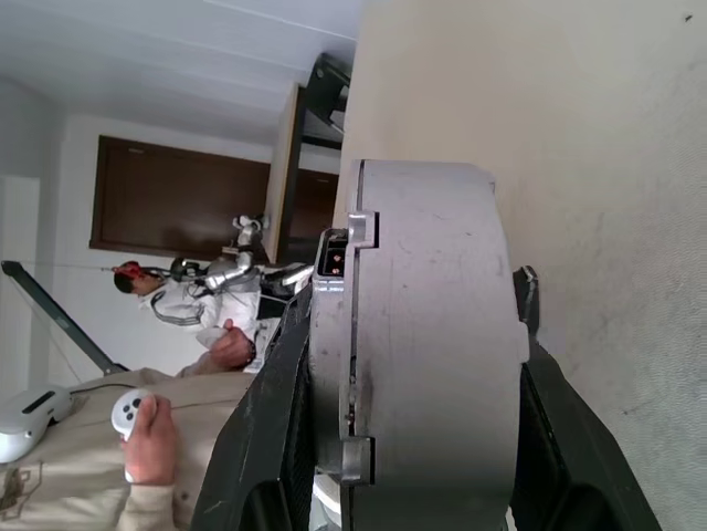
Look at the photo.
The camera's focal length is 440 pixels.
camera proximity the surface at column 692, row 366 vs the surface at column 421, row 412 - The surface at column 421, row 412.
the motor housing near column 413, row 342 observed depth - 2.6 inches.
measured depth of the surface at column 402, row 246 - 2.9 inches.
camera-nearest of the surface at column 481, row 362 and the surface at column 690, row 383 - The surface at column 481, row 362.
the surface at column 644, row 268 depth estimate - 5.8 inches.
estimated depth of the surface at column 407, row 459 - 2.6 inches.
